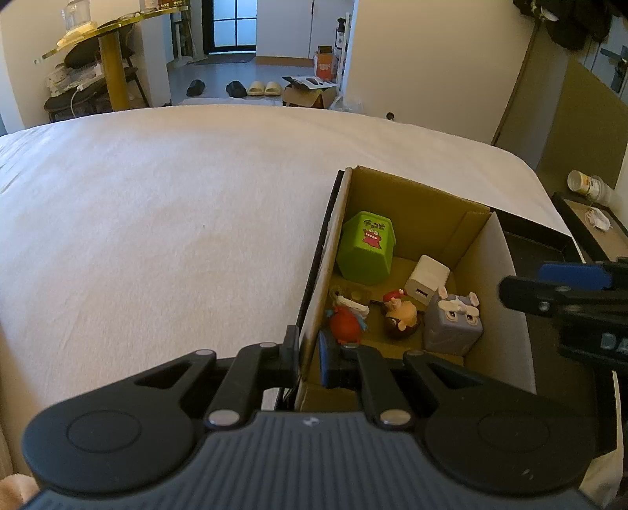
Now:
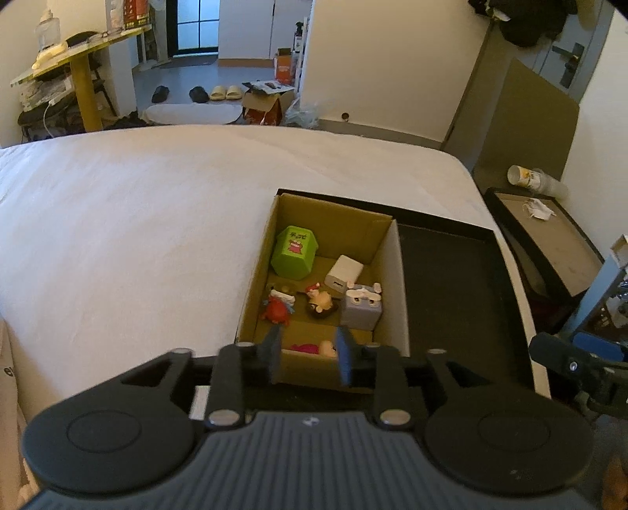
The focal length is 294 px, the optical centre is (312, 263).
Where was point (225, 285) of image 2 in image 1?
[270, 287]
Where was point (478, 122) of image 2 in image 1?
[526, 127]
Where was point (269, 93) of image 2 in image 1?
[310, 88]
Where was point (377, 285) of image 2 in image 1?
[473, 295]
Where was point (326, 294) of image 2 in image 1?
[411, 305]
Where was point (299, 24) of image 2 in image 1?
[341, 20]
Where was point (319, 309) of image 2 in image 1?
[402, 325]
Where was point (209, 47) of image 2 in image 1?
[246, 45]
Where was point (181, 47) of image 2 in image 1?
[217, 45]
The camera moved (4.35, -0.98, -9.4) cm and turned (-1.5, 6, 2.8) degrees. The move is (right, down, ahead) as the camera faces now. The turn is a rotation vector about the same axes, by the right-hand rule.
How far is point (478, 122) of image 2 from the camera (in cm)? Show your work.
Same point in image 1: (526, 127)
Lens distortion: too large to triangulate
Estimated depth: about 121.6 cm
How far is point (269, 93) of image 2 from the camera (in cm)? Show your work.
Same point in image 1: (310, 88)
Lens distortion: too large to triangulate
Estimated depth: about 132.1 cm
